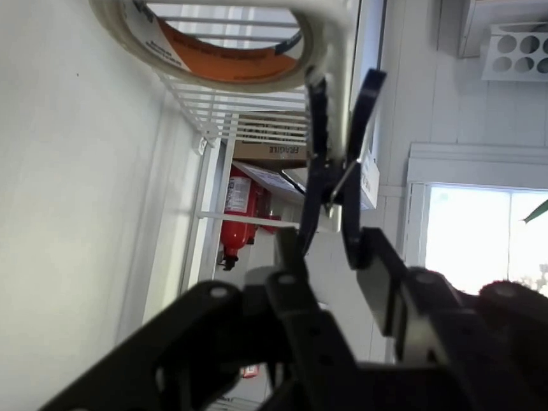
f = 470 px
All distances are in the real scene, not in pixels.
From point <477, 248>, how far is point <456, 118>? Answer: around 0.43 metres
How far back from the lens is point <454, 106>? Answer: around 1.58 metres
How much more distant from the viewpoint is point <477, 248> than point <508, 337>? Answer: around 1.41 metres
